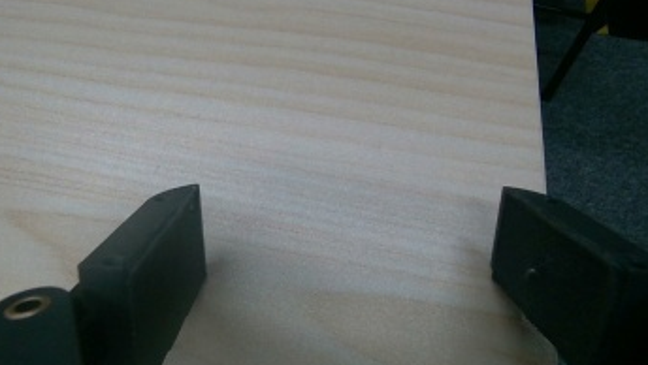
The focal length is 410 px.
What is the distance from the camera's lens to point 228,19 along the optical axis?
15.0cm

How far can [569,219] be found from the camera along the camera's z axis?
7.3 centimetres

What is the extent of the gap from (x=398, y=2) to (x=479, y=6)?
0.031m

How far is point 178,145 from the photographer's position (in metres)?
0.121

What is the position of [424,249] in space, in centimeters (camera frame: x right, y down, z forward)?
(2.6, 1.7, 10.8)

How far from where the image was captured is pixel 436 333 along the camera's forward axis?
0.320ft

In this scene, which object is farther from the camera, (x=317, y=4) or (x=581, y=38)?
(x=581, y=38)

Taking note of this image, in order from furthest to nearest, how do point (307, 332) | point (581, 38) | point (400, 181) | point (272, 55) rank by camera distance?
point (581, 38), point (272, 55), point (400, 181), point (307, 332)

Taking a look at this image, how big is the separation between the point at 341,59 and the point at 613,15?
51.57 inches

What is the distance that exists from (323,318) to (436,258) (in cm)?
3.3

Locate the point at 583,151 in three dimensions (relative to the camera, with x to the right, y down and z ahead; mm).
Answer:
(598, -72, 958)

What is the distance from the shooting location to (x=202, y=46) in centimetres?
14.3

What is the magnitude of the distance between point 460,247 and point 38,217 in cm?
11.4

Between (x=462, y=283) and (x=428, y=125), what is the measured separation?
4.9cm

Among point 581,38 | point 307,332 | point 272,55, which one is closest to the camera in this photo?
point 307,332

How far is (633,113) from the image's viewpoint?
1.018m

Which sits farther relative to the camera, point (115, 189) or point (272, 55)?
point (272, 55)

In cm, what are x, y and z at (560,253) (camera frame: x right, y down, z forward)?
(4.0, 1.2, 7.0)

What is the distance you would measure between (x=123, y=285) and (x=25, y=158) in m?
0.087

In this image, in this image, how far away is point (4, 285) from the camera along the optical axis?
9.9cm

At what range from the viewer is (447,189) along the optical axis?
117mm

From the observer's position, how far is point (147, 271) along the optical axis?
63 mm

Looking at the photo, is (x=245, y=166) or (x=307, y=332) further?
(x=245, y=166)
